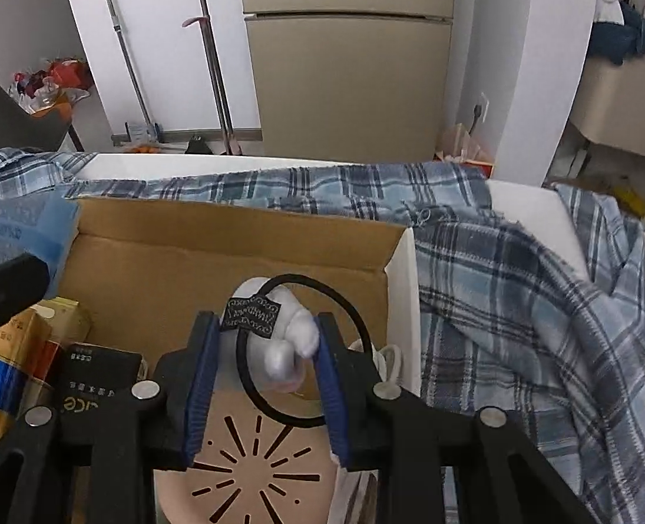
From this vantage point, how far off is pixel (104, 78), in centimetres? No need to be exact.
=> 130
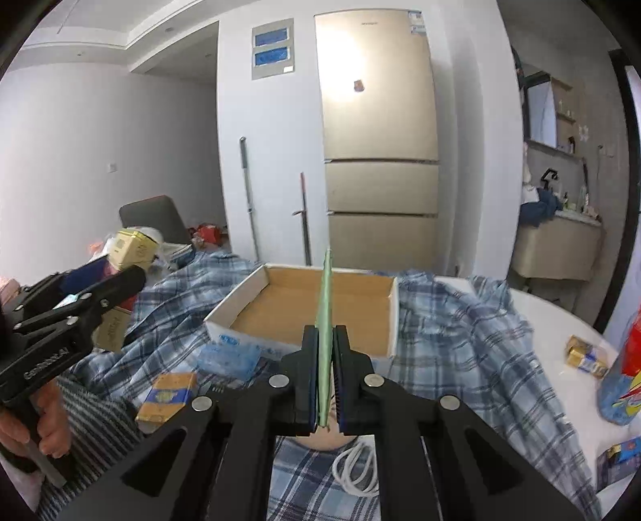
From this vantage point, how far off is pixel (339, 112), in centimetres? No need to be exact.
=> 96
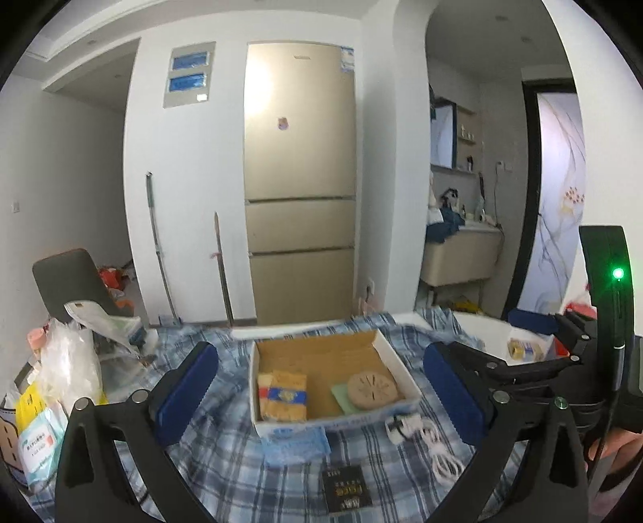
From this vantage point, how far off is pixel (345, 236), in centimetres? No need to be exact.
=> 120
